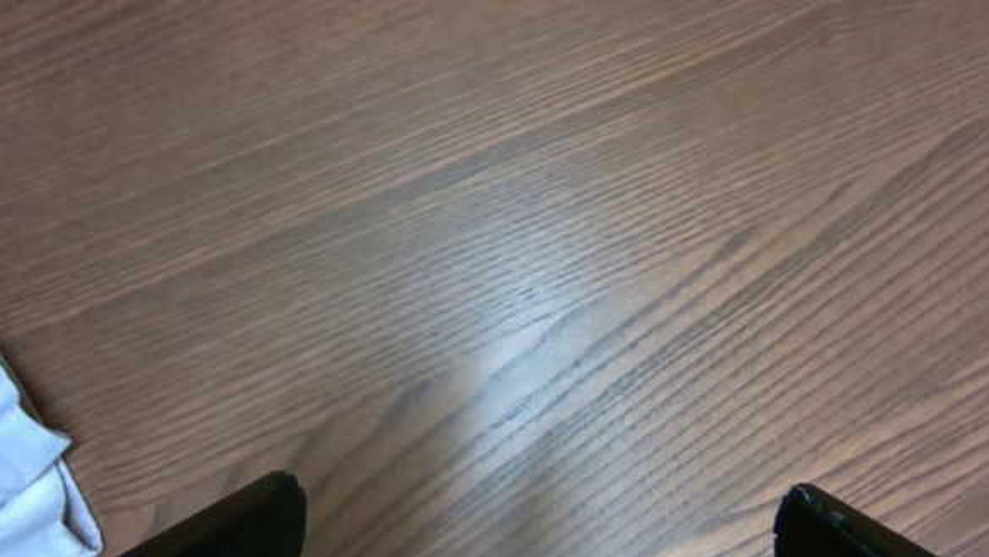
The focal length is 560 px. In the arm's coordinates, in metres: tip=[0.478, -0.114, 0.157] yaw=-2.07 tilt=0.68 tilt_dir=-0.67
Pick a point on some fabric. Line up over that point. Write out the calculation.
Fabric: pixel (50, 534)
Going straight down, the gripper lands at: (492, 455)
Gap right in the picture ≈ -0.171 m
Gap up in the picture ≈ -0.031 m
Picture right, in the arm's axes = (cos(yaw), sin(yaw)) = (cos(-2.07), sin(-2.07)) = (-0.479, -0.878)
Picture up, in the arm's axes = (-sin(yaw), cos(yaw)) = (0.878, -0.479)
Move = gap right * picture right + gap up * picture up = -0.171 * (-0.479, -0.878) + (-0.031) * (0.878, -0.479) = (0.055, 0.165) m
New position = tip + move = (0.478, -0.114) + (0.055, 0.165) = (0.533, 0.051) m
Length of the move = sqrt(0.055^2 + 0.165^2) = 0.174 m
Lined up before the move (within 0.02 m)? 0.174 >= 0.02, so no
